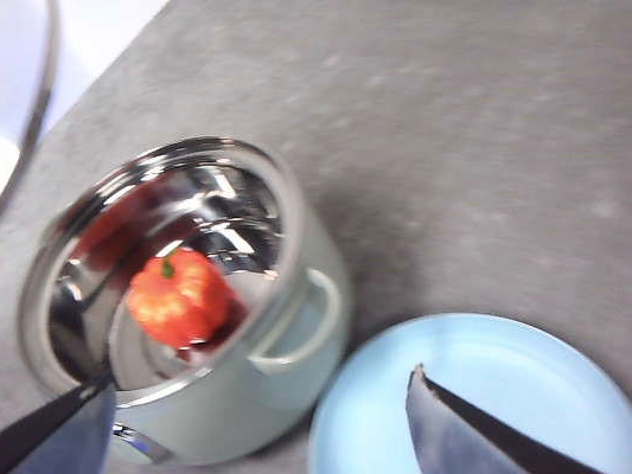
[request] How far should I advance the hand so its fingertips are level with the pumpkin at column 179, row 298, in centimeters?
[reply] Around 25.4 centimeters forward.
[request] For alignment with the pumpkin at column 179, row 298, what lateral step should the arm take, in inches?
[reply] Something like 2.4 inches to the left.
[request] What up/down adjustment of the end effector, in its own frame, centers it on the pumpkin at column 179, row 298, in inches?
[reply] Go 3.3 inches down.
